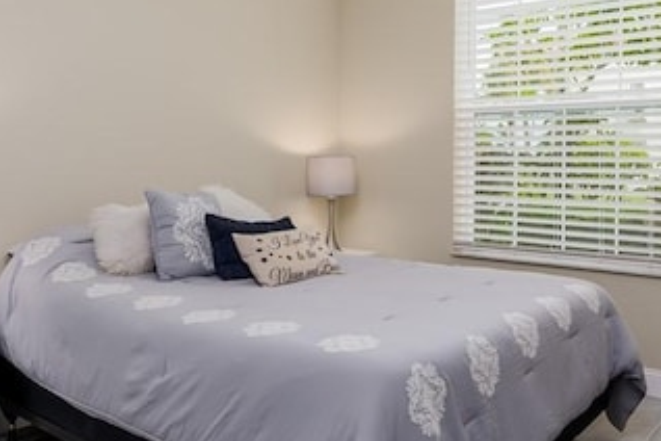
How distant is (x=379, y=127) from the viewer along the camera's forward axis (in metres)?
4.32

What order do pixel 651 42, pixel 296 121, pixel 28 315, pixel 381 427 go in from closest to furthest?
1. pixel 381 427
2. pixel 28 315
3. pixel 651 42
4. pixel 296 121

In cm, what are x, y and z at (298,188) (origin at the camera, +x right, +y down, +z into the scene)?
(-20, -22, 434)

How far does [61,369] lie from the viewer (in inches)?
93.5

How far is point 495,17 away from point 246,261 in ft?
7.05

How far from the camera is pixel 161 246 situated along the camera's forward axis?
278 centimetres

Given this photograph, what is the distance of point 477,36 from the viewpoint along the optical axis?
3.84m

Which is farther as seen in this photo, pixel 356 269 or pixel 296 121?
pixel 296 121

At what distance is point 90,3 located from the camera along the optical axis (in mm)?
3240

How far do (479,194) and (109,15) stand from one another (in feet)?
7.35

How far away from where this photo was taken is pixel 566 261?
3478 millimetres

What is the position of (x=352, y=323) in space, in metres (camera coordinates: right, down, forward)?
(0.07, 0.31, 1.95)

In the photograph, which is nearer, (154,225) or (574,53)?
(154,225)

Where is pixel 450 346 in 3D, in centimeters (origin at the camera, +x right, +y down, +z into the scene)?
(33, 34, 175)

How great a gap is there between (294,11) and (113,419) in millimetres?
2910

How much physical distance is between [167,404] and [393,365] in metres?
0.75

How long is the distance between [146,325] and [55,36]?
1697 millimetres

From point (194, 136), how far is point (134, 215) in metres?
0.90

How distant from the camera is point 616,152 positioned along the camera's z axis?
328 centimetres

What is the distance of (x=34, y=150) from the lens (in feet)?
10.1

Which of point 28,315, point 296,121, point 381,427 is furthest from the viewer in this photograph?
point 296,121

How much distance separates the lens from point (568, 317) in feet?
7.47

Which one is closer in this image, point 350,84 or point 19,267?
point 19,267
